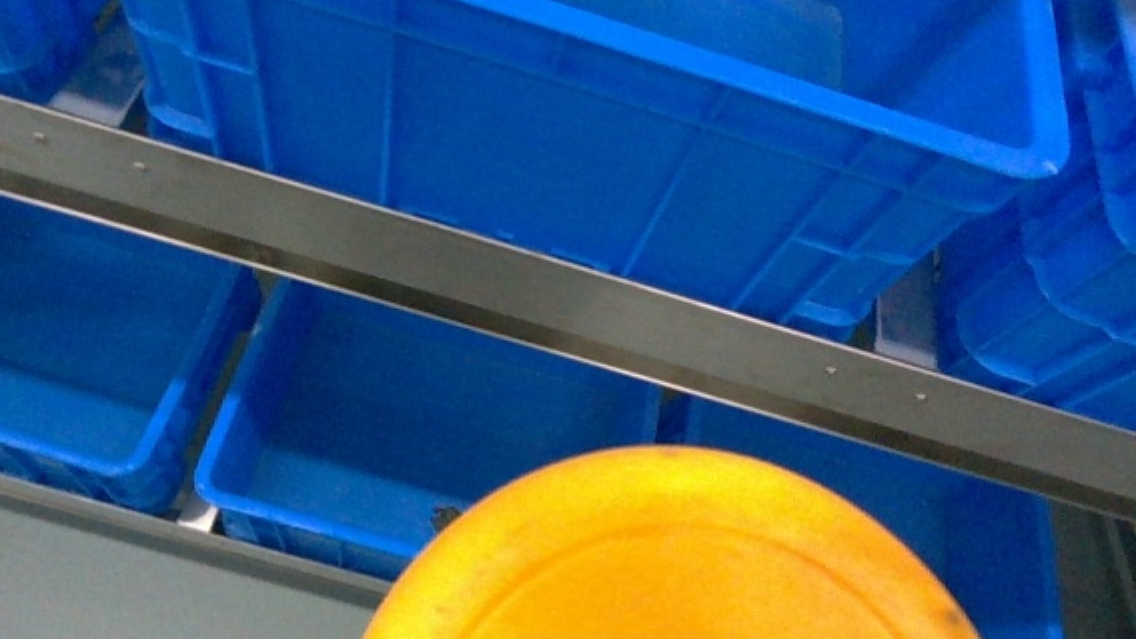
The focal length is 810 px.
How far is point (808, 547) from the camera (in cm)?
9.1
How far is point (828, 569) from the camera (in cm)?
9.1
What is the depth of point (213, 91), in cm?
37.4
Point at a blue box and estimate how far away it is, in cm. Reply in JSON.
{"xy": [732, 97], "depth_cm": 30.9}
